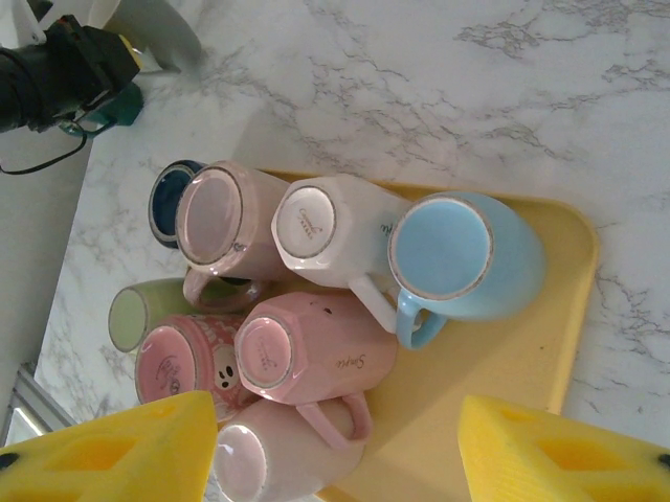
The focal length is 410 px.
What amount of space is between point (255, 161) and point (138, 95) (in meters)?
0.255

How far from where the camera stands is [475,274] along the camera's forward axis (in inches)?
8.03

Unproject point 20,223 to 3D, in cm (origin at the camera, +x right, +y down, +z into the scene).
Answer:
(-48.0, -4.8, 62.3)

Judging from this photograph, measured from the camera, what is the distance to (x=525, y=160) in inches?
11.71

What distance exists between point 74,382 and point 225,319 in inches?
15.97

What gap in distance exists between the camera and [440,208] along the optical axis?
217 millimetres

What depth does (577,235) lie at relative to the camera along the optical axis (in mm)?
270

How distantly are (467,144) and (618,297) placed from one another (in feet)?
0.492

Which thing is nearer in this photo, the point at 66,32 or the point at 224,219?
the point at 224,219

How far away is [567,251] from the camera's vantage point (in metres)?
0.273

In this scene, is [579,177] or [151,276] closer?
[579,177]

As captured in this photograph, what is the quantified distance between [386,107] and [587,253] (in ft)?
0.662

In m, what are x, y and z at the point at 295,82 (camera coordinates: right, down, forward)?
(-0.040, -0.179, 0.426)

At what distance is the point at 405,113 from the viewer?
35.4cm

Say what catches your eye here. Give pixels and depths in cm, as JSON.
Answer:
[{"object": "yellow tray", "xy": [503, 357], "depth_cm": 28.8}]

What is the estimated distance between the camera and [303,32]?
1.406ft

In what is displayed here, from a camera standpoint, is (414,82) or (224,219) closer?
(224,219)

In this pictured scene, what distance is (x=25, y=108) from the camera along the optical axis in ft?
1.081
